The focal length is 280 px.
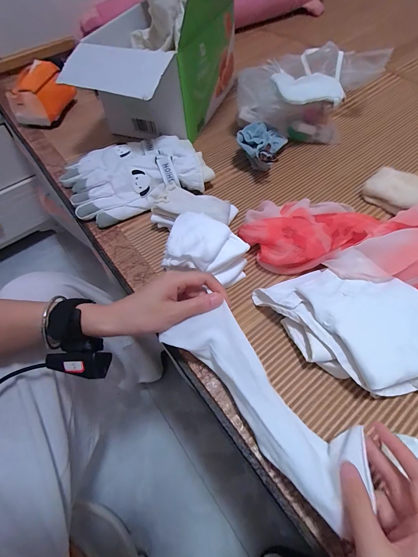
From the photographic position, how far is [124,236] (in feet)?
1.597

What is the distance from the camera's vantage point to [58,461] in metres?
0.412

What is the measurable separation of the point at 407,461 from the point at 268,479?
12.9cm

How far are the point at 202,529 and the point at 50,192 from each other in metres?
0.959

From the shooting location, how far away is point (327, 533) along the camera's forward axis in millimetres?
266

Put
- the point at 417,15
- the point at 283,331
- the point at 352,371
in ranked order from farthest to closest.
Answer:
the point at 417,15 → the point at 283,331 → the point at 352,371

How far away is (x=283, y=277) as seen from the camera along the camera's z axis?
424 millimetres

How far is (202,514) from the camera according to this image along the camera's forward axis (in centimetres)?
65.1

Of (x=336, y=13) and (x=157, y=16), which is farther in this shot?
(x=336, y=13)

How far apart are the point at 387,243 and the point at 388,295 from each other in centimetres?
7.9

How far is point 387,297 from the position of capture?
338 millimetres

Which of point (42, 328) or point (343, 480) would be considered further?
point (42, 328)

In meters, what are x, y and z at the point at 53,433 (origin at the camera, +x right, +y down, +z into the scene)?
(-0.217, 0.216, 0.408)

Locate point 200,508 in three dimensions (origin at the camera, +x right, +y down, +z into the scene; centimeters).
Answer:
(-1.8, 51.7, 65.8)

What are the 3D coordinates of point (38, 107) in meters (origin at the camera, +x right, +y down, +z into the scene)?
(-0.408, -0.411, 0.664)

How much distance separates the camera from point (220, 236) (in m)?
0.380

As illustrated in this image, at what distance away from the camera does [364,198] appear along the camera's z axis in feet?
1.629

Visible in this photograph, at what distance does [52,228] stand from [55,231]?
25 millimetres

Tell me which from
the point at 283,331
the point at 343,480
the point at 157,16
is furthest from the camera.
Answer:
the point at 157,16

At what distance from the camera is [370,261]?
376 mm

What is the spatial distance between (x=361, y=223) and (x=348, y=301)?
0.411 feet

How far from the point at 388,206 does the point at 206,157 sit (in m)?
0.363

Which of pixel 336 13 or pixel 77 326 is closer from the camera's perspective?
pixel 77 326
